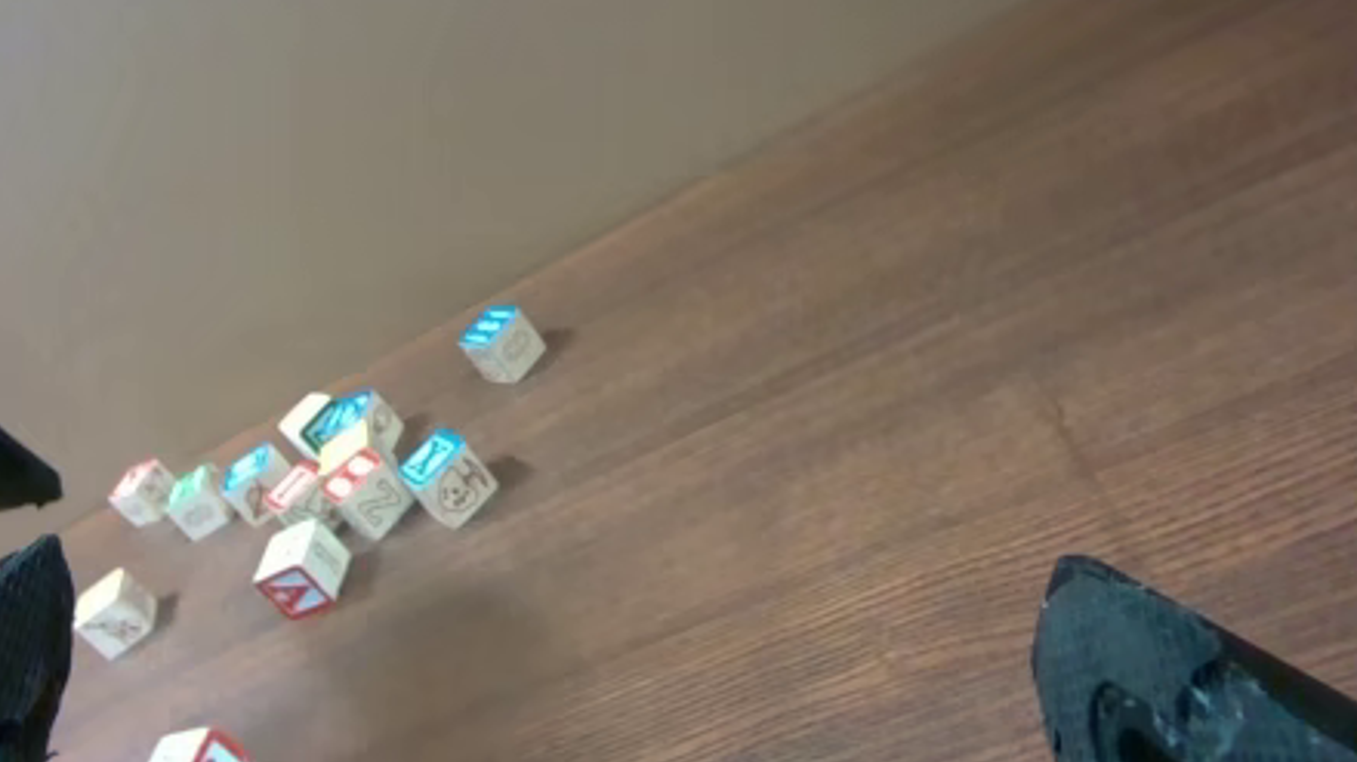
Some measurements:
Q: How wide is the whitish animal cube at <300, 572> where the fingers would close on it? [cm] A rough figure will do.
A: 4
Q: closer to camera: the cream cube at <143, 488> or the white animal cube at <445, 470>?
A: white animal cube
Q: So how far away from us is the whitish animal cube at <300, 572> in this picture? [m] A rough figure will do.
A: 0.47
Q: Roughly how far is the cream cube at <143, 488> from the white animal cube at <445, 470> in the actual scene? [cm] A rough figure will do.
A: 31
